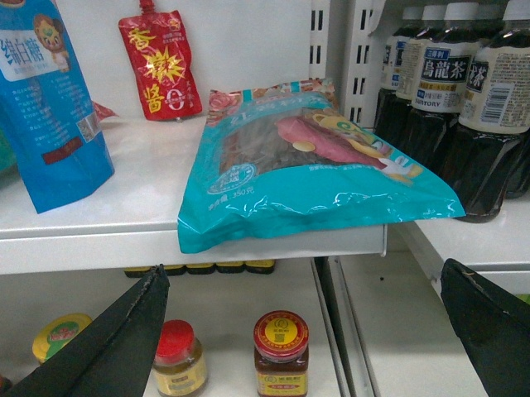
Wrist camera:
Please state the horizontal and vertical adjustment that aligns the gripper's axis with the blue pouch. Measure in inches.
left by 7.6, up by 0.1
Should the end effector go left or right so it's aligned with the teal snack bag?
right
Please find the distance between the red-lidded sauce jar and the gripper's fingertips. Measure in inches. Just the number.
13.2
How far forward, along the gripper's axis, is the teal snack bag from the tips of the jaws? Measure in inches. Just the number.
6.6
